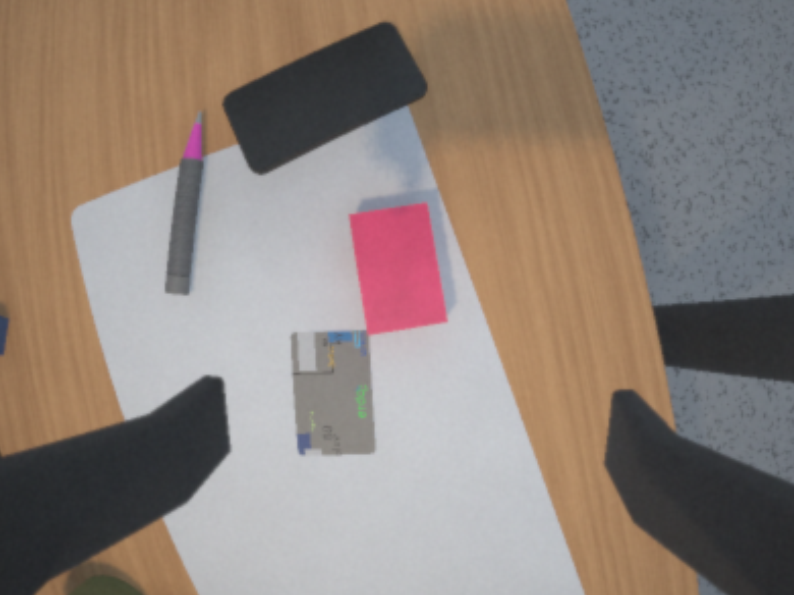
<question>Compute the distance along the gripper's forward axis from the finger tips to the block near x=398, y=267. (Unit: centimetres) Return JSON.</question>
<answer>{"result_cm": 22.2}</answer>
<question>From where the fingers are now, what move reaches the marker near x=186, y=214? Give all three directions. (Unit: centimetres) Return JSON. Positive means right and down and forward.</question>
<answer>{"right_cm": -17.4, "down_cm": -4.2, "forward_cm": 22.8}</answer>
<question>The phone near x=322, y=96 on the left side of the tool? Return JSON.</question>
<answer>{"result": true}</answer>
<question>I need the distance between the fingertips and the card near x=332, y=392. (Unit: centimetres) Return JSON.</question>
<answer>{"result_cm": 25.2}</answer>
<question>So how far away from us is the phone near x=322, y=96 in this picture, in centimetres? Return JSON.</question>
<answer>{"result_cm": 40.1}</answer>
<question>How should I move, left or right, to get my gripper in line with the block near x=398, y=267? Return JSON.</question>
<answer>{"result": "left"}</answer>
